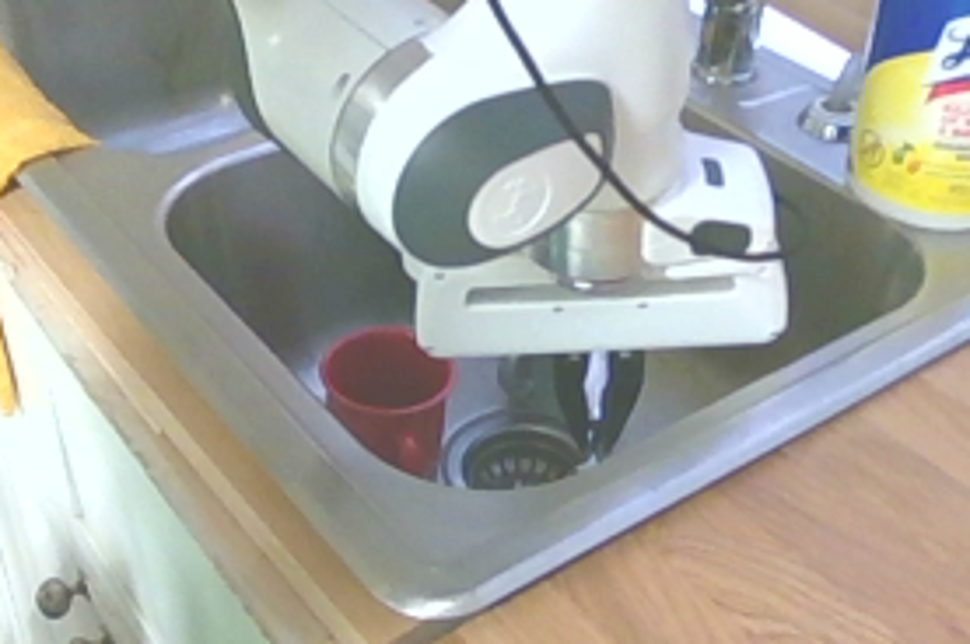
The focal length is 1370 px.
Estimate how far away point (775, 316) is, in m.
0.720
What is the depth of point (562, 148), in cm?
56.6
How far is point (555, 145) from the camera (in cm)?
56.3
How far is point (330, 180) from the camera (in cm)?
60.8
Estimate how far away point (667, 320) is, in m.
0.727
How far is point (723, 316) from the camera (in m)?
0.723
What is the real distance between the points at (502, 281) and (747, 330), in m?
0.134
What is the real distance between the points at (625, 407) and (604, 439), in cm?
3.0
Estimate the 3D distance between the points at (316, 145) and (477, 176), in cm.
8.8
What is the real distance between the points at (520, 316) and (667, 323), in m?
0.078
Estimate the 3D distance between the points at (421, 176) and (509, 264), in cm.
16.0
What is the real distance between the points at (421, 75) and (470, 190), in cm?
5.3
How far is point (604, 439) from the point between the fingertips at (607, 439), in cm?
1.6
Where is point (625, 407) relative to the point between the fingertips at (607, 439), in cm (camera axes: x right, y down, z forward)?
0.6, -2.2, -3.6
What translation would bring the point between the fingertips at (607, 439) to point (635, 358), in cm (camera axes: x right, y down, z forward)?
0.8, -5.1, -6.4
